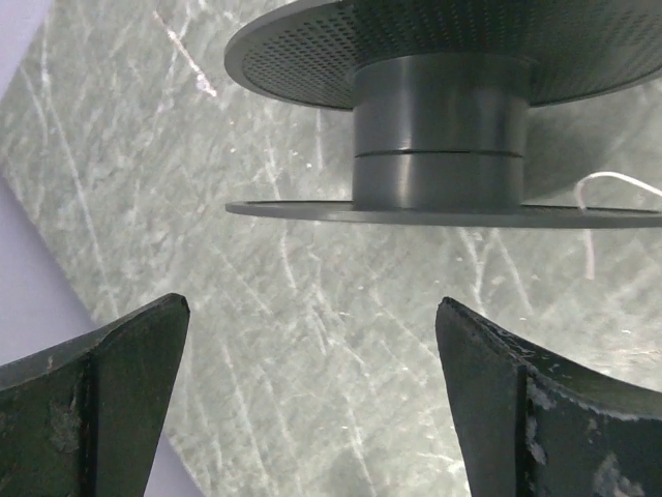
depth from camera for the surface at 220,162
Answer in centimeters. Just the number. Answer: 39
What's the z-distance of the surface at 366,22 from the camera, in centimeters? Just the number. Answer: 15
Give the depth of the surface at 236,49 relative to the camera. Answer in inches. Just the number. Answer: 7
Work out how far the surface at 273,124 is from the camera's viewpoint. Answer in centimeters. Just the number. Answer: 37
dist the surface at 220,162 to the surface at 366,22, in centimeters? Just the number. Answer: 26
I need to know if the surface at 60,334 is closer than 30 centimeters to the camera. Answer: nope
